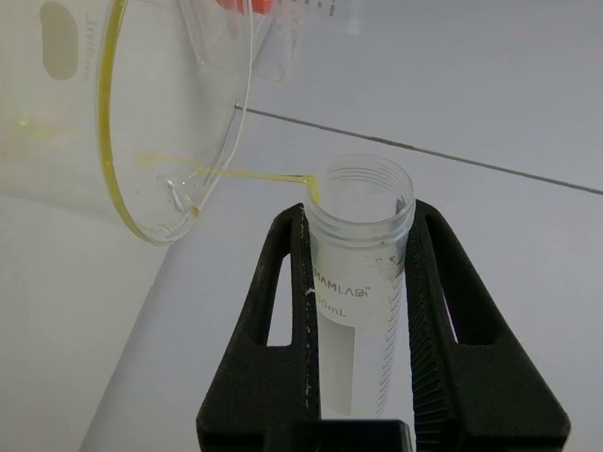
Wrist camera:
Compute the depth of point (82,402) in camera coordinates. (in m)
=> Around 0.295 m.
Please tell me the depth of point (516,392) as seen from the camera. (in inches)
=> Around 3.7 in.
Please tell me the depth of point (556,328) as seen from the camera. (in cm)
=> Around 35.6 cm.
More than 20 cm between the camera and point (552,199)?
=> Yes.
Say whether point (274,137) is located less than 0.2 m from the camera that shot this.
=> No.
